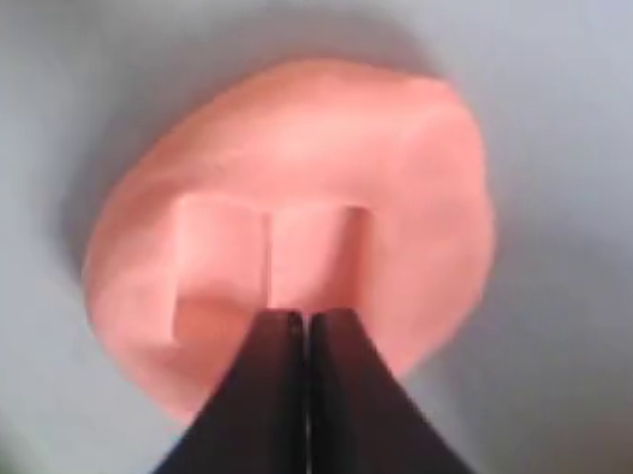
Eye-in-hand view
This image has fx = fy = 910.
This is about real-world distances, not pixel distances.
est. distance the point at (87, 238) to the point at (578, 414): 0.091 meters
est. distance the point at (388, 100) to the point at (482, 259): 0.031 meters
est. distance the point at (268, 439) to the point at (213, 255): 0.060 meters
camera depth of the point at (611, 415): 0.167 meters
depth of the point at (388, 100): 0.135 meters
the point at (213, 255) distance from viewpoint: 0.145 meters
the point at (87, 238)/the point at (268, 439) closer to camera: The point at (268, 439)
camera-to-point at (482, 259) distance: 0.148 meters
